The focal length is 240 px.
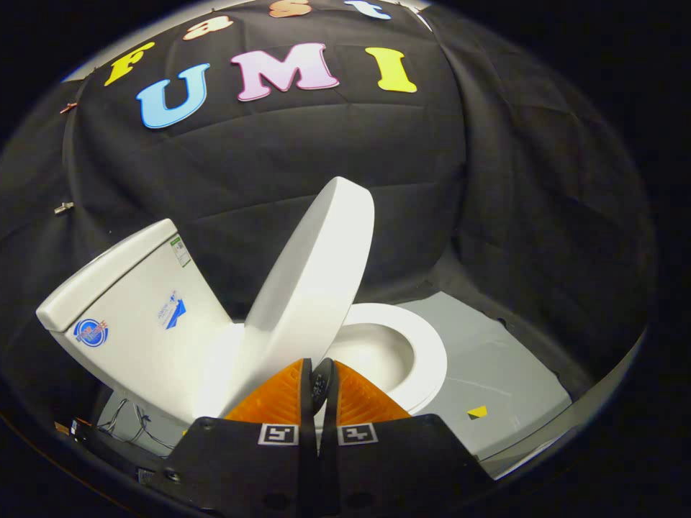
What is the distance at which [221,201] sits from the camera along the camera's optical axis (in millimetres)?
672

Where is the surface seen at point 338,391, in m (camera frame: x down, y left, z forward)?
(0.074, 0.002, 0.100)

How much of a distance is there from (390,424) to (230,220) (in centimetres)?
79.0

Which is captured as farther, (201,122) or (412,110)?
(412,110)

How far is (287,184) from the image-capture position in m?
0.700

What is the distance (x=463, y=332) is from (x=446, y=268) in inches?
16.26

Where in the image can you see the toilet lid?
[309, 287]

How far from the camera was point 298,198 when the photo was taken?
0.731 m

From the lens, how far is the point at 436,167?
0.786m

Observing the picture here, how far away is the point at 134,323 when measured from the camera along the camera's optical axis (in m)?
0.208

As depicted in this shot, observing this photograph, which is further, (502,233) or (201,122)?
(502,233)

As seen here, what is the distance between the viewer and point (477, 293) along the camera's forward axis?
0.878 meters

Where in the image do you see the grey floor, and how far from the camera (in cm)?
(486, 360), 55.8 cm

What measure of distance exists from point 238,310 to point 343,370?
909 mm

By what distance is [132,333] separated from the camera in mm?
198

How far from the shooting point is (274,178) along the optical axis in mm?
680

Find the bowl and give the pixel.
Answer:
[373,353]

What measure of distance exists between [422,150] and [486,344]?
78.5 cm

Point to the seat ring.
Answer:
(424, 353)

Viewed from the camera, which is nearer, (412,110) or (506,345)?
(506,345)

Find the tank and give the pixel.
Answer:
(140,303)

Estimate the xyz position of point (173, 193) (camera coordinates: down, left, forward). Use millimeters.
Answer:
(-264, 569, 612)
